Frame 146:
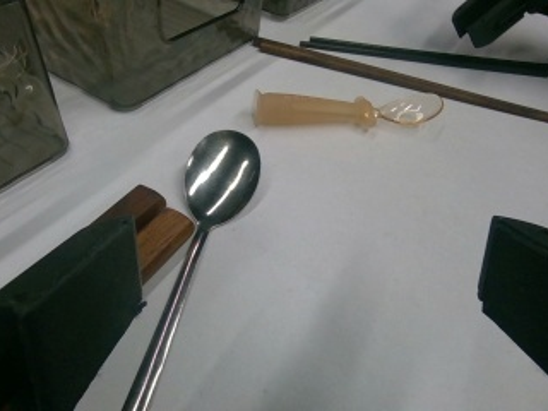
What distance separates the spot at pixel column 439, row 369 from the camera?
14.7 centimeters.
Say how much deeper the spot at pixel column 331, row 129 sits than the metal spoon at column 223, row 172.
It's 6.0 centimeters farther away.
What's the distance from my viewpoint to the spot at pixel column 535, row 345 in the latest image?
It's 7.5 centimeters away.
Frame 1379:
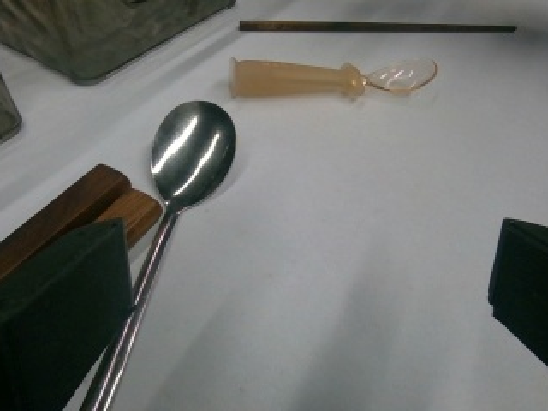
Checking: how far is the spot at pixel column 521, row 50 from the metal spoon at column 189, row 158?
30.8 centimeters or so.
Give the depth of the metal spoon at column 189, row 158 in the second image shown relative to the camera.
Looks like 16.1 centimeters.
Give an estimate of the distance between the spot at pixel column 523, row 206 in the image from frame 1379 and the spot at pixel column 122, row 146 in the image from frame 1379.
~20.3 centimeters
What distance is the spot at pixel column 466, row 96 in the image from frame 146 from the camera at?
It's roughly 29.3 centimeters from the lens.
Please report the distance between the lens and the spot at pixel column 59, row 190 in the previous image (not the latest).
Its depth is about 17.7 centimeters.
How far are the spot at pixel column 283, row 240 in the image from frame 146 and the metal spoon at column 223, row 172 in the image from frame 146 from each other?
Around 4.4 centimeters.
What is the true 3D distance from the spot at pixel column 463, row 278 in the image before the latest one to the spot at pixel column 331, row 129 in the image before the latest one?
It's about 11.9 centimeters.
